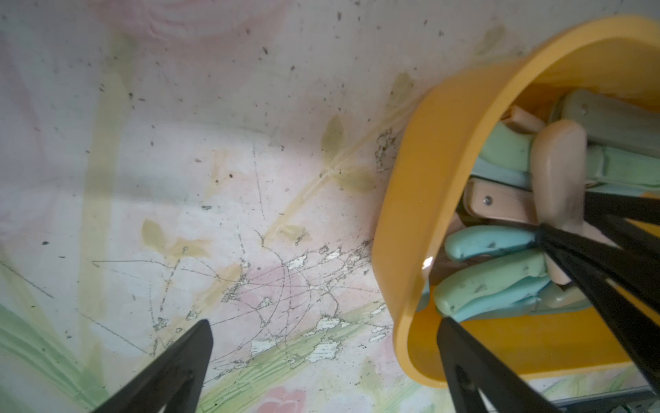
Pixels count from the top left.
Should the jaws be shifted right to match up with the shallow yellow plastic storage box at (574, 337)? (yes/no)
yes
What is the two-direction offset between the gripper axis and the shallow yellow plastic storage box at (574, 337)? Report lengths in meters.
right by 0.184 meters / down by 0.074 meters
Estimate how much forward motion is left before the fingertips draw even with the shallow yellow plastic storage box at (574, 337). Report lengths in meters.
0.048 meters
